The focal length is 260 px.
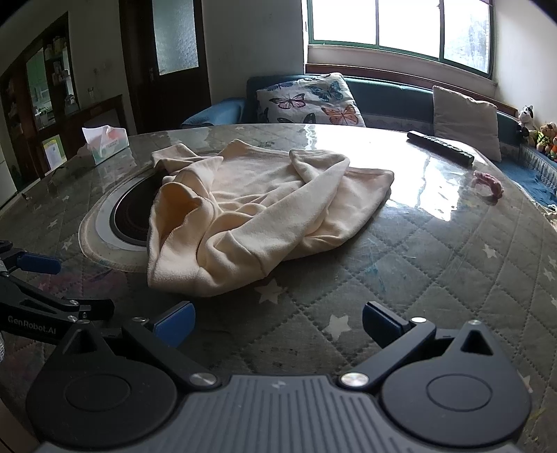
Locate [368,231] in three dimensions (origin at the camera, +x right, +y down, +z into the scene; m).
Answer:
(0.093, -0.011, 0.255)

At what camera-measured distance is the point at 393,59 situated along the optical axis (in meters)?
1.856

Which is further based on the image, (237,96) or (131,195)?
(237,96)

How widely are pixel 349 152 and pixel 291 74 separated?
168.2cm

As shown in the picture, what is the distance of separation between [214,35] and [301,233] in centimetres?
215.8

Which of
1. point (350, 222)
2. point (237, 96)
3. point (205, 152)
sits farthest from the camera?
point (237, 96)

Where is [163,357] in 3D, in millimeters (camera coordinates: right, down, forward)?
(-33, 33, 64)

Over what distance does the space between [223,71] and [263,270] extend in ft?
6.904

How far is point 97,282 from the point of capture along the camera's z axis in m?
0.214

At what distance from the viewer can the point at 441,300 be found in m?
0.181

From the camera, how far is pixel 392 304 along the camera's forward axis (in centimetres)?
18.5

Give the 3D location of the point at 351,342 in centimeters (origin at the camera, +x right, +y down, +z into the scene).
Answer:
(5.0, 6.8, 16.3)

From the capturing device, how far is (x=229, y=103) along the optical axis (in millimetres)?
1554

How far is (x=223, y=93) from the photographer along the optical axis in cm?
183.2

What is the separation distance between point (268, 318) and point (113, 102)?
267.9cm

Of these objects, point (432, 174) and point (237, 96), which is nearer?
point (432, 174)

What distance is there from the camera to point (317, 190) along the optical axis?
266mm

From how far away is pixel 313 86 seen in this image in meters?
1.455

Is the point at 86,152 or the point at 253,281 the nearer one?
the point at 253,281

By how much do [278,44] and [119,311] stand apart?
206.6cm

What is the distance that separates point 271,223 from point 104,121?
282.0 centimetres

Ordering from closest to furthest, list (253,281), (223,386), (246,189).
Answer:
(223,386)
(253,281)
(246,189)

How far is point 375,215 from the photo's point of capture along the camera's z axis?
276 mm
